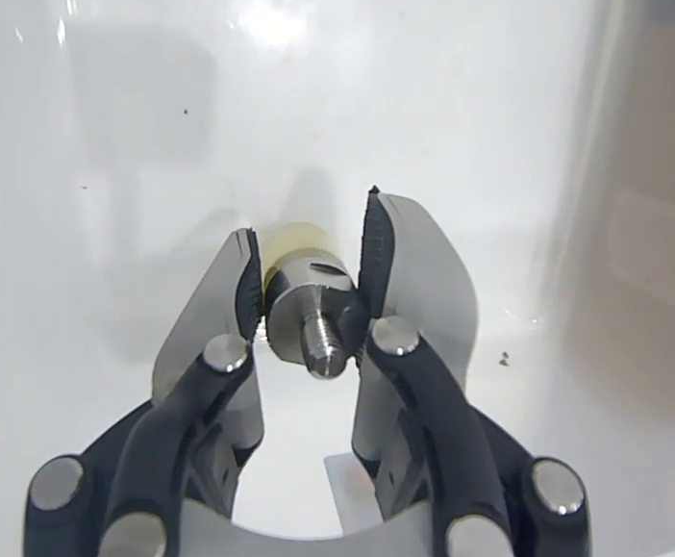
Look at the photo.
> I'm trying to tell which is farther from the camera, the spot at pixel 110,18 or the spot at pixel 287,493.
the spot at pixel 287,493
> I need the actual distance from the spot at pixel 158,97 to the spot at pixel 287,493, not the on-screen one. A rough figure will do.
17 cm
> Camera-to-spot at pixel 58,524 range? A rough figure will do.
7 cm
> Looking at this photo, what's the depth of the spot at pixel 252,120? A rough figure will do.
14 cm
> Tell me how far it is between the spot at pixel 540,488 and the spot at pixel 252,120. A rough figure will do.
12 cm
